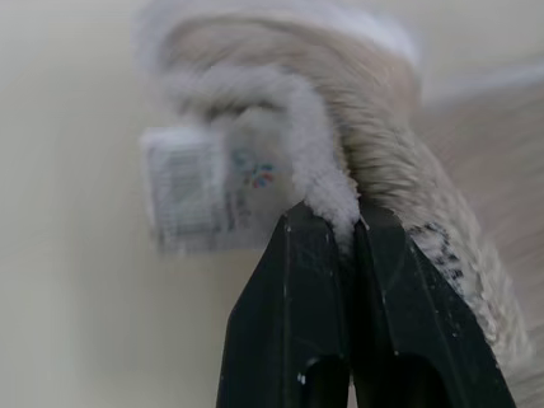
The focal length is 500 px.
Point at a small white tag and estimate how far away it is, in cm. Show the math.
Pixel: (220, 188)
Endpoints: (216, 128), (225, 248)
Size in pixels = √((225 - 216)² + (248 - 128)²) = 120 px
Real size ≈ 2.6 cm
Depth = focal length · real size / size in pixels = 500 · 2.6 / 120 = 10.8 cm
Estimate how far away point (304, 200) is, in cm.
9.1
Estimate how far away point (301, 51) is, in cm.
10.9
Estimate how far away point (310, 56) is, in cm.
10.8
